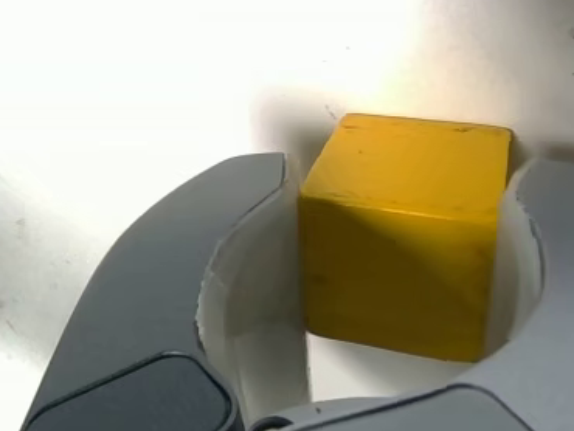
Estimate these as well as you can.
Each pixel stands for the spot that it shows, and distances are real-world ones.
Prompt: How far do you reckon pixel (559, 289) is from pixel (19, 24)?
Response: It comes to 6.3 inches.

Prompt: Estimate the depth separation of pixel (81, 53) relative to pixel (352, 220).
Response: About 2.1 inches.

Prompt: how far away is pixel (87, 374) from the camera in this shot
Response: Approximately 2.9 inches.

